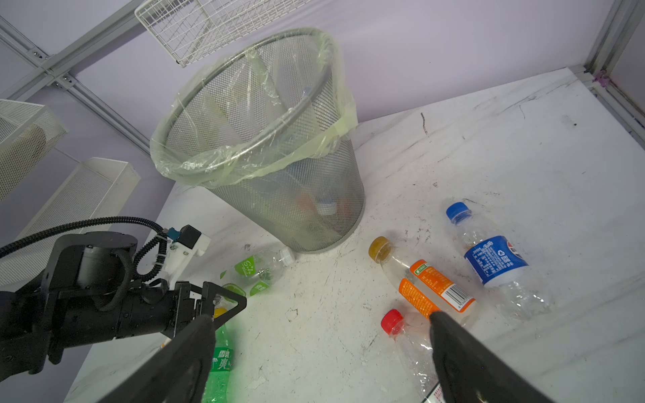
Which direction, right or left, would a robot push the orange label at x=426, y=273 to get it to the green soda bottle at x=222, y=356? left
Robot gripper fingers open to 3 cm: is the blue-capped bottle at x=518, y=293 too wide to fit between them? (Y/N) Y
left or right: which way should the blue-capped bottle at x=518, y=293 move to be centred horizontally in the shot? left
In the image, is the blue-capped bottle at x=518, y=293 down or up with respect to the green soda bottle at x=222, y=356? up
